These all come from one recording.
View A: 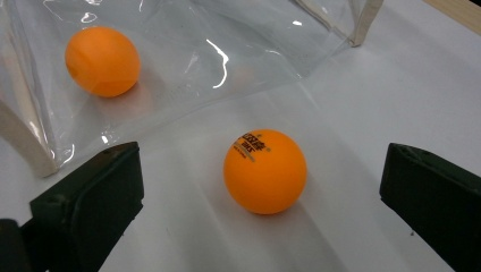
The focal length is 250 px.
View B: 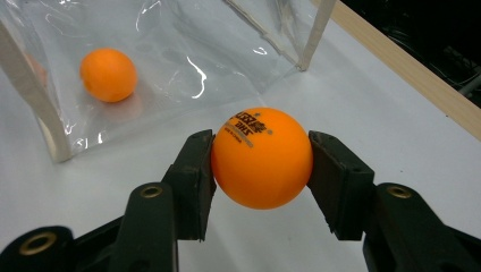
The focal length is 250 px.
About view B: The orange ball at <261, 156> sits seventy millimetres from the camera.
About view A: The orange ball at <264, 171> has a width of thirty-seven millimetres.
